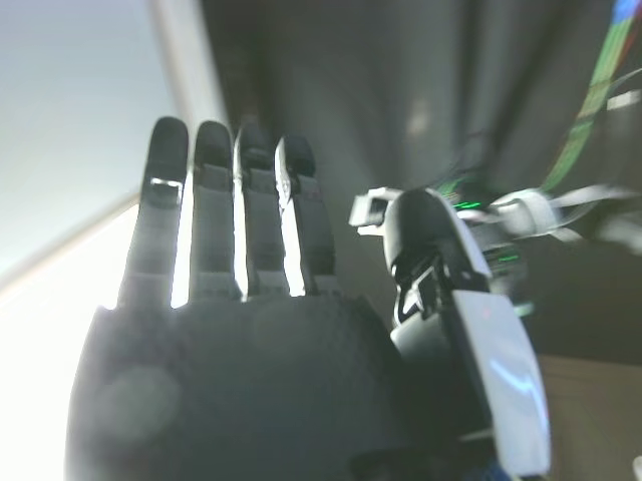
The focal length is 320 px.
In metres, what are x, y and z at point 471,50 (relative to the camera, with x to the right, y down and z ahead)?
(0.300, -0.419, 0.622)

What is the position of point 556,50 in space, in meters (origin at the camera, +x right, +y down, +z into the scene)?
(0.468, -0.417, 0.606)

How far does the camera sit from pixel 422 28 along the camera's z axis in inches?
23.58

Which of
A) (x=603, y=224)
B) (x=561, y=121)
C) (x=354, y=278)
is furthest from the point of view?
(x=354, y=278)

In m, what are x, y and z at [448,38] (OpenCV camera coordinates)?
(0.248, -0.434, 0.609)

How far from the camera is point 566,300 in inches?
35.85

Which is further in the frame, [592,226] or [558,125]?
[558,125]

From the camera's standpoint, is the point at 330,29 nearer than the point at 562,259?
Yes

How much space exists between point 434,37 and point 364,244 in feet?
1.67

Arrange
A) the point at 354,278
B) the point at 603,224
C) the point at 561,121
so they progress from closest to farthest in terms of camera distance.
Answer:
1. the point at 603,224
2. the point at 561,121
3. the point at 354,278

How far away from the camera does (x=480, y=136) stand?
0.73 meters

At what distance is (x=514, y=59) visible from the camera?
2.050 feet

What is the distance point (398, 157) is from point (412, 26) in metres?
0.26

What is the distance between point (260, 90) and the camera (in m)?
0.67

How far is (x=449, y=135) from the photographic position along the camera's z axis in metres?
0.73

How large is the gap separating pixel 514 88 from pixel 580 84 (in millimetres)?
135

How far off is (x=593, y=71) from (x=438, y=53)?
0.32 meters

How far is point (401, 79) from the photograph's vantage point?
651 mm

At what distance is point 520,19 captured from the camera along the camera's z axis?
58.1 centimetres

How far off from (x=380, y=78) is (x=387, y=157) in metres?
0.17

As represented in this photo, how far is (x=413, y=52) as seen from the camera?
622 mm

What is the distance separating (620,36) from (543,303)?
2.590 feet
